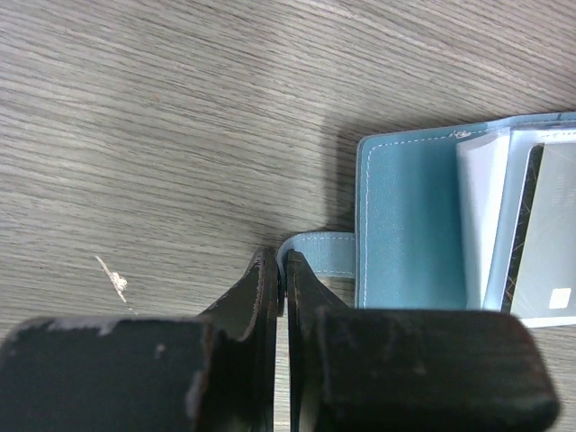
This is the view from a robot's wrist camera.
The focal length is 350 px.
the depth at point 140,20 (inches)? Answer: Roughly 4.6in.
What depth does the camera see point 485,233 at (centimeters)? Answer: It's 14.5cm away.
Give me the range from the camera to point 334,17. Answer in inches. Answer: Maybe 5.0in.
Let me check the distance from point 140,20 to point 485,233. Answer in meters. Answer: Roughly 0.152m in a straight line.
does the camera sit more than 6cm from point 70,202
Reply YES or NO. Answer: YES
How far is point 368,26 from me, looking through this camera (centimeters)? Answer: Roughly 13.1cm.
